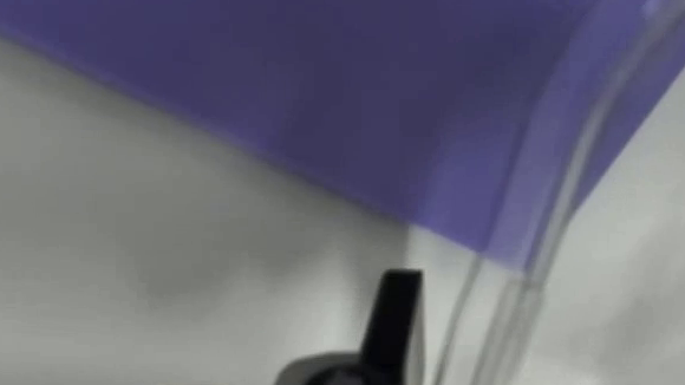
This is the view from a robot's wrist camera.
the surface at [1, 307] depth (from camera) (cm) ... 13.8
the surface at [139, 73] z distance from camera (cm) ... 12.8
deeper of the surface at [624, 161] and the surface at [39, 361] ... surface at [624, 161]
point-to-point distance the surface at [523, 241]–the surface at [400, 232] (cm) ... 3.6
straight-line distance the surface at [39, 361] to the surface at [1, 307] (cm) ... 1.3
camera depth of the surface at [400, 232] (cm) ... 17.1
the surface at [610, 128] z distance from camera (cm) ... 18.7
